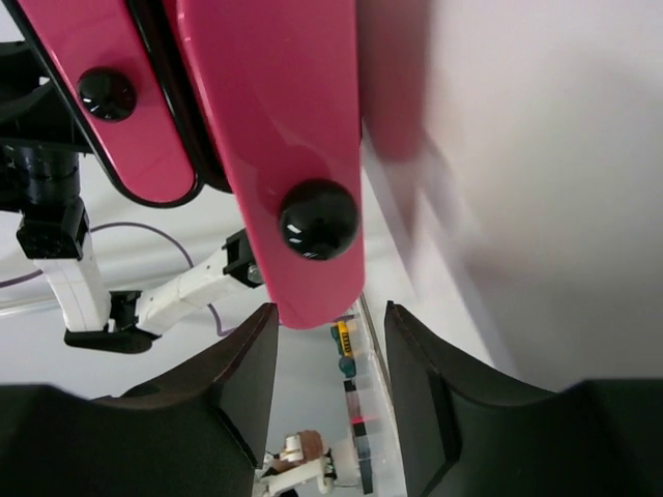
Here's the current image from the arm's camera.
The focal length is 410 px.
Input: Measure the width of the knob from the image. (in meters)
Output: 0.028
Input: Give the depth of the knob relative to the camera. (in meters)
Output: 0.142
